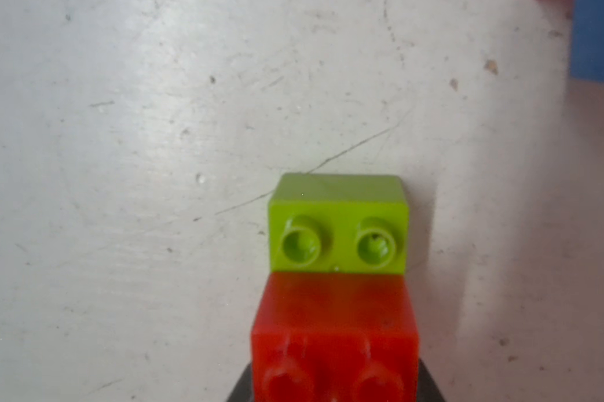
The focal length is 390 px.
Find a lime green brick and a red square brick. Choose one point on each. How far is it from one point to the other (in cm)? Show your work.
Lime green brick: pixel (340, 228), depth ≈ 8.8 cm
Red square brick: pixel (336, 353), depth ≈ 7.5 cm
Difference in the image plane ≈ 2.0 cm
Depth difference = 8.8 − 7.5 = 1.3 cm
Straight-line distance = √(difference in the image plane² + depth difference²) = √(2.0² + 1.3²) = 2.4 cm
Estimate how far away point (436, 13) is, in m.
0.095
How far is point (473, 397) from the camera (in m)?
0.124
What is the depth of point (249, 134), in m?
0.105
